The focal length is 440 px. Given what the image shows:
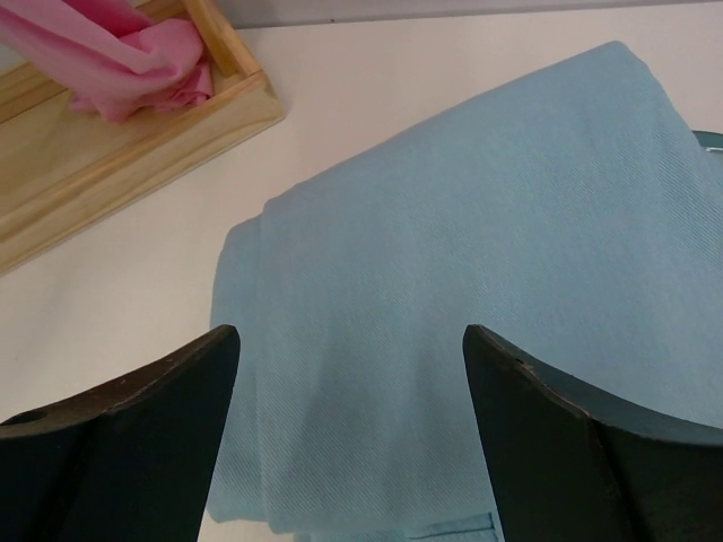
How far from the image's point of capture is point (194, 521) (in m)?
0.110

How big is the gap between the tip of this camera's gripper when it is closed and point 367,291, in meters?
0.086

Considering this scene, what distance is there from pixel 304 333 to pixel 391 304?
0.154 feet

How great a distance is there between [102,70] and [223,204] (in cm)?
14.4

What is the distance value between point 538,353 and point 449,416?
5.4cm

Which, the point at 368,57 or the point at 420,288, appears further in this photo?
the point at 368,57

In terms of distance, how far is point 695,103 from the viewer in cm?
39.1

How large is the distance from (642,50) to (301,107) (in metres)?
0.344

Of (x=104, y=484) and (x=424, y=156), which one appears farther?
(x=424, y=156)

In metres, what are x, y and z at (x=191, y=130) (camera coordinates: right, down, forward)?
(-0.161, -0.137, 0.418)

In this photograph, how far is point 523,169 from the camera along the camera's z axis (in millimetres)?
243

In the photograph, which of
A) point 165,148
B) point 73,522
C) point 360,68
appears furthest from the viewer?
point 360,68

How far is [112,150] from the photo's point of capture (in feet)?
1.569

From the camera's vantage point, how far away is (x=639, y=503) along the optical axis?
0.059 metres

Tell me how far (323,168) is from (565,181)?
24.5cm

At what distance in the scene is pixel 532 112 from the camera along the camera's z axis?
0.254 meters

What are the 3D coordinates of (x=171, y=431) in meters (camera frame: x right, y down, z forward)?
(-0.041, 0.034, 0.095)

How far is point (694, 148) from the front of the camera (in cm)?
22.3

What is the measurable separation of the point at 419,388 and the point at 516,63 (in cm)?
38.1

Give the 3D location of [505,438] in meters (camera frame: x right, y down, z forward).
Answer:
(0.036, 0.041, 0.110)

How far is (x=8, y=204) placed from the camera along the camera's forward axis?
46.9 cm

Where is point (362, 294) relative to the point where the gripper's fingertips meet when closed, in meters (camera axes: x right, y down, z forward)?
(0.004, -0.010, 0.085)

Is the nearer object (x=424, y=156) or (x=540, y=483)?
(x=540, y=483)

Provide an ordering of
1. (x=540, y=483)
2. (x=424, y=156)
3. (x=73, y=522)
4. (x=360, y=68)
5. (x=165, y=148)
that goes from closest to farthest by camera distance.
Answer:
1. (x=73, y=522)
2. (x=540, y=483)
3. (x=424, y=156)
4. (x=165, y=148)
5. (x=360, y=68)

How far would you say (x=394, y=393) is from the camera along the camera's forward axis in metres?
0.209

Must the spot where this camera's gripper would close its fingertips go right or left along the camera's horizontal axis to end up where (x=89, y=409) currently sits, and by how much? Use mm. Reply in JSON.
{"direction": "left", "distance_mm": 45}

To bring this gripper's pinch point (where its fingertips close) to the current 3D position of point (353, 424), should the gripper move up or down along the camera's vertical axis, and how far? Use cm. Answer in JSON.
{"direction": "down", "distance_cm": 4.8}
